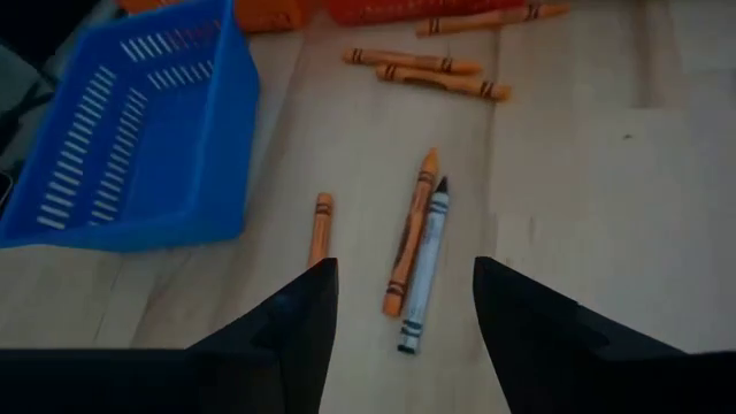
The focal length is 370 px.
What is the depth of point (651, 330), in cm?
15.1
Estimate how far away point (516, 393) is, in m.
0.080
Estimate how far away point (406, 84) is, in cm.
23.4
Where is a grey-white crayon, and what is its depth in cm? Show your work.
Position in the image: (422, 276)
Endpoints: (406, 352), (444, 177)
Apparent size = sqrt((444 - 406)^2 + (352 - 177)^2) = 179 px
Physical size ≈ 8.8 cm
Depth = focal length * physical size / apparent size = 370 * 8.8 / 179 = 18.2 cm
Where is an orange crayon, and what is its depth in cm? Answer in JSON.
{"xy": [397, 289], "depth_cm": 17.7}
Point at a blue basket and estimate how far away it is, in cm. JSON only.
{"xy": [131, 185], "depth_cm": 25.1}
